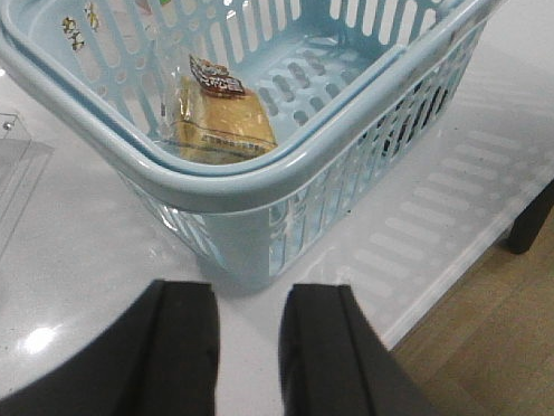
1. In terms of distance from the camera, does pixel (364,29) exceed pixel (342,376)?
Yes.
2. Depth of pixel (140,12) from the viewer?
About 39.9 cm.
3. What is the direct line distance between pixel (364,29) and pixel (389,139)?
About 15.5 cm.
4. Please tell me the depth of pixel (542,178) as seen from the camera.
About 44.5 cm.
